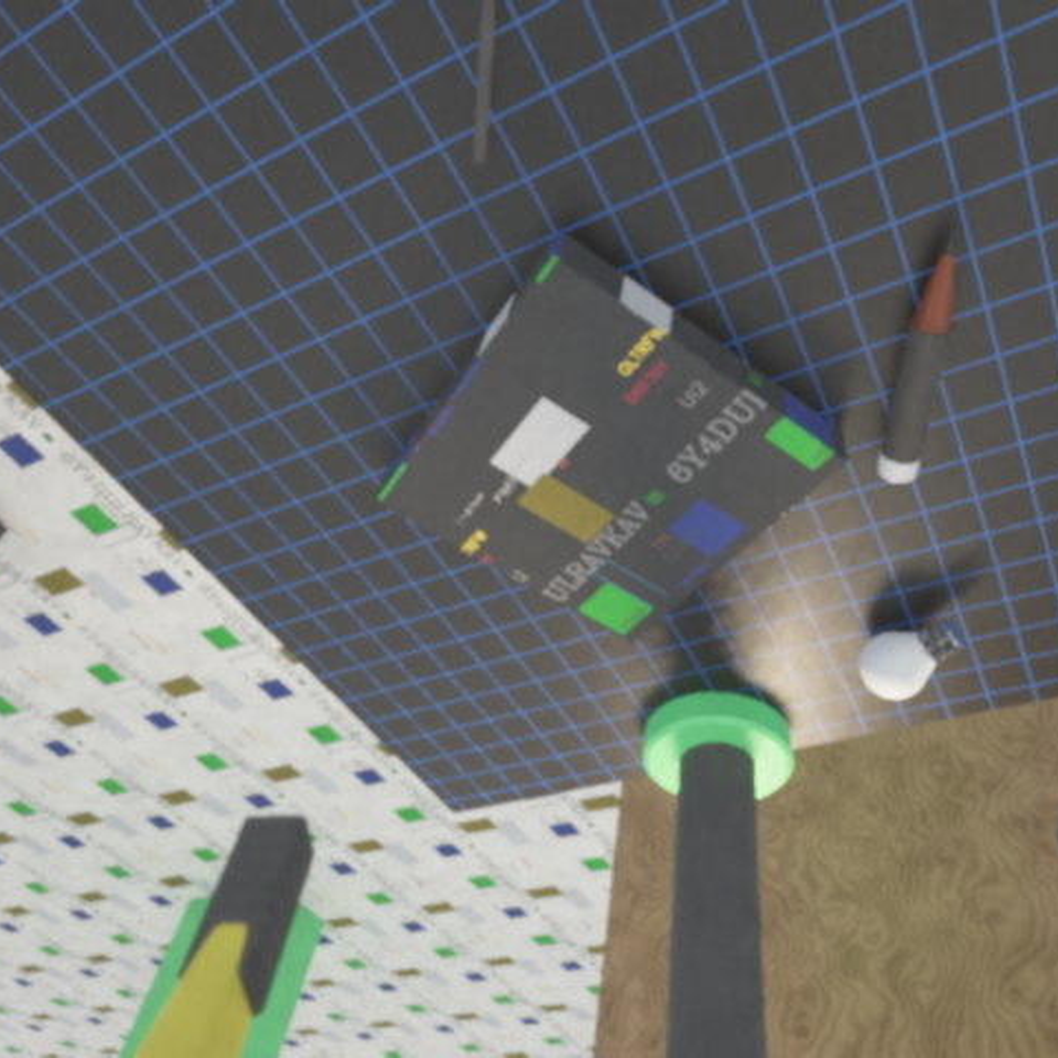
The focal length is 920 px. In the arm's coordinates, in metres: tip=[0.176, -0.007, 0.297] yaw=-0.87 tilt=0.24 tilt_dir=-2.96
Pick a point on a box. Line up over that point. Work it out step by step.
Box: pixel (607, 448)
Spot straight below the gripper: (718, 105)
Offset right in the image ~ -0.039 m
Offset up in the image ~ -0.137 m
Image right, in the arm's axes = (cos(yaw), sin(yaw)) = (cos(-0.87), sin(-0.87)) = (0.645, -0.764)
Image up, in the arm's axes = (-sin(yaw), cos(yaw)) = (0.764, 0.645)
Move = offset right * image right + offset up * image up = -0.039 * (0.645, -0.764) + (-0.137) * (0.764, 0.645) = (-0.130, -0.059) m
New position = tip + move = (0.176, -0.007) + (-0.130, -0.059) = (0.046, -0.066) m
Distance to move = sqrt((-0.130)**2 + (-0.059)**2) = 0.143 m
Lined up before moving (within 0.02 m)? 0.143 >= 0.02, so no
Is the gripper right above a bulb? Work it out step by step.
Bulb: pixel (907, 657)
Spot straight below the gripper: (718, 105)
Offset right in the image ~ 0.115 m
Offset up in the image ~ -0.258 m
Image right, in the arm's axes = (cos(yaw), sin(yaw)) = (cos(-0.87), sin(-0.87)) = (0.645, -0.764)
Image up, in the arm's axes = (-sin(yaw), cos(yaw)) = (0.764, 0.645)
Move = offset right * image right + offset up * image up = 0.115 * (0.645, -0.764) + (-0.258) * (0.764, 0.645) = (-0.123, -0.254) m
New position = tip + move = (0.176, -0.007) + (-0.123, -0.254) = (0.053, -0.261) m
Distance to move = sqrt((-0.123)**2 + (-0.254)**2) = 0.282 m
Lined up (within 0.02 m)? 0.282 >= 0.02, so no
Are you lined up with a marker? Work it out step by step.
Marker: pixel (920, 373)
Spot straight below the gripper: (718, 105)
Offset right in the image ~ 0.088 m
Offset up in the image ~ -0.095 m
Image right, in the arm's axes = (cos(yaw), sin(yaw)) = (cos(-0.87), sin(-0.87)) = (0.645, -0.764)
Image up, in the arm's axes = (-sin(yaw), cos(yaw)) = (0.764, 0.645)
Move = offset right * image right + offset up * image up = 0.088 * (0.645, -0.764) + (-0.095) * (0.764, 0.645) = (-0.016, -0.129) m
New position = tip + move = (0.176, -0.007) + (-0.016, -0.129) = (0.160, -0.136) m
Distance to move = sqrt((-0.016)**2 + (-0.129)**2) = 0.130 m
Lined up (within 0.02 m)? 0.130 >= 0.02, so no
